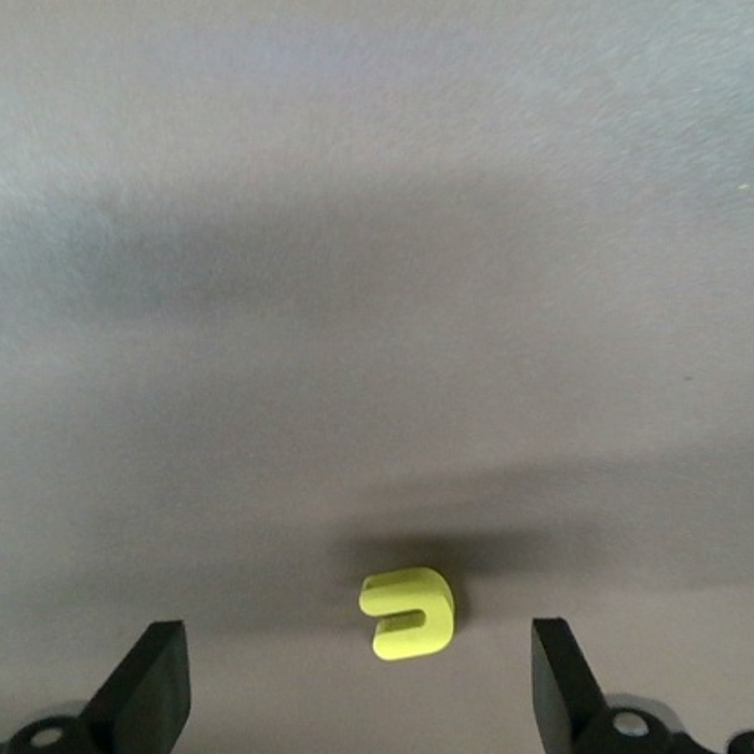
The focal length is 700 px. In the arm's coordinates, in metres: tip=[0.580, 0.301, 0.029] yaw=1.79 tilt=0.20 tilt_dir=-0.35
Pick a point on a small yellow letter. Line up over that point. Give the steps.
Small yellow letter: at (408, 613)
Going straight down, the gripper lands at: (377, 569)
Offset right in the picture ≈ 0.008 m
Offset up in the picture ≈ -0.014 m
Picture right, in the arm's axes = (cos(yaw), sin(yaw)) = (cos(1.79), sin(1.79)) = (-0.217, 0.976)
Picture up, in the arm's axes = (-sin(yaw), cos(yaw)) = (-0.976, -0.217)
Move = offset right * picture right + offset up * picture up = 0.008 * (-0.217, 0.976) + (-0.014) * (-0.976, -0.217) = (0.012, 0.011) m
New position = tip + move = (0.580, 0.301) + (0.012, 0.011) = (0.592, 0.312) m
Length of the move = sqrt(0.012^2 + 0.011^2) = 0.016 m
Lined up before moving (within 0.02 m)? 0.016 < 0.02, so yes
